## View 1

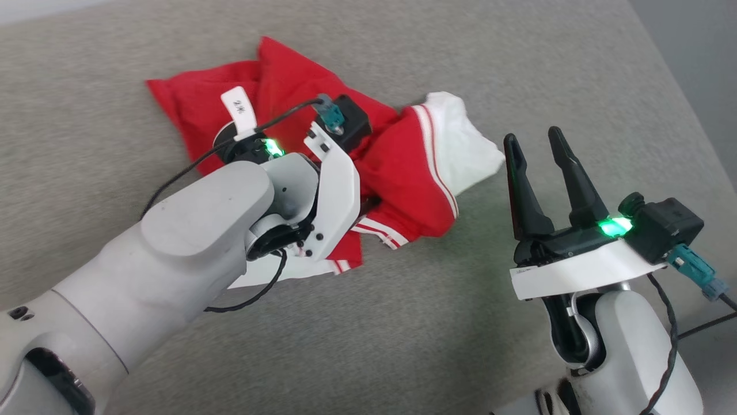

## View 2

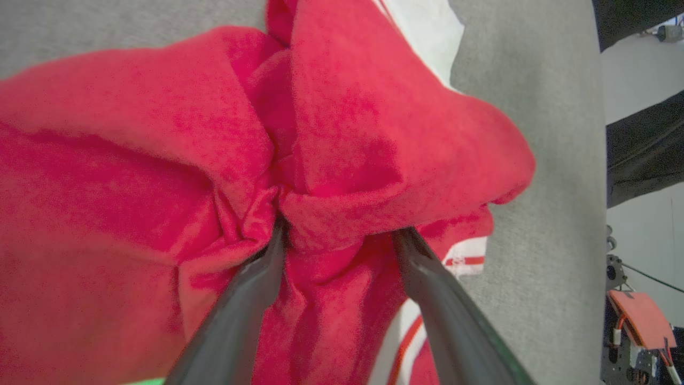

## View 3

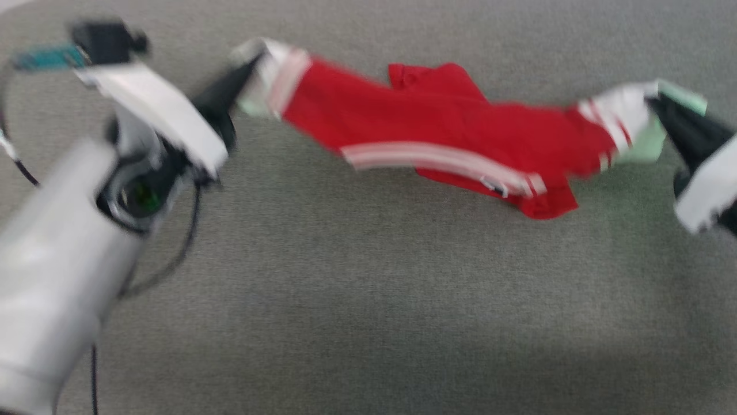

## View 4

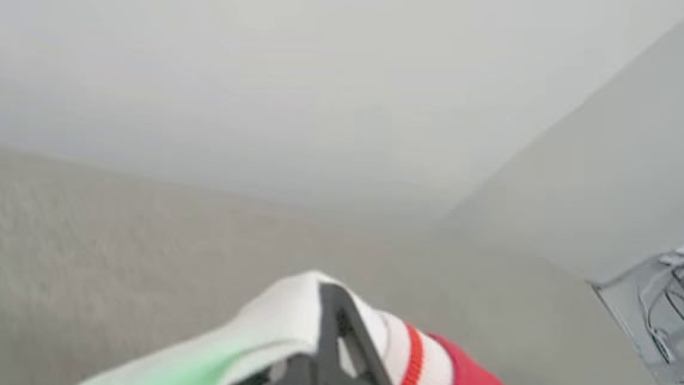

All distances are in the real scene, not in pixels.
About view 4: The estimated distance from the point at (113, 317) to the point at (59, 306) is 2.4 cm.
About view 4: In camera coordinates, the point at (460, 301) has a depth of 46.7 cm.
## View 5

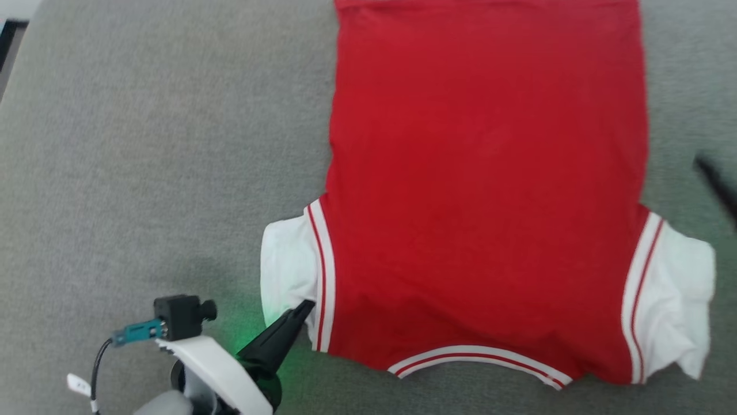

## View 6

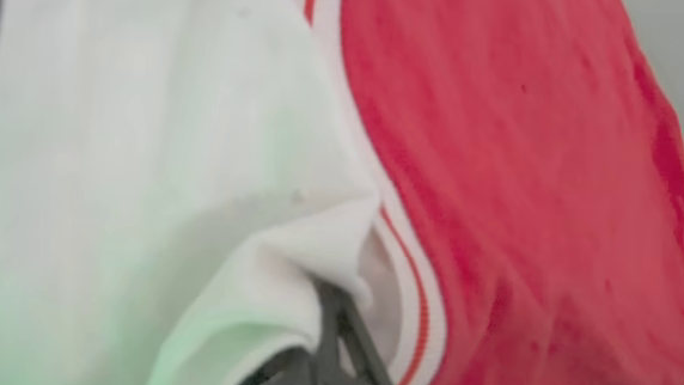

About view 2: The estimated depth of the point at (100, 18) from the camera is 12.0 cm.
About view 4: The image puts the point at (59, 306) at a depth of 24.9 cm.
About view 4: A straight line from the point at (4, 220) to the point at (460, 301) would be 32.9 cm long.
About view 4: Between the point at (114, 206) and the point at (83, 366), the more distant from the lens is the point at (114, 206).
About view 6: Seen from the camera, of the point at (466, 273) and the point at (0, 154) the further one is the point at (466, 273).
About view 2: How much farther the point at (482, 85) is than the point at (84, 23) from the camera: 3.9 cm.
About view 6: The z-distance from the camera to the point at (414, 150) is 15.3 cm.
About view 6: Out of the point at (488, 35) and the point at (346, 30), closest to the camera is the point at (346, 30).
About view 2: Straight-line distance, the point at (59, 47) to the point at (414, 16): 17.7 cm.
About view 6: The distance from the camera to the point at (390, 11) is 16.3 cm.
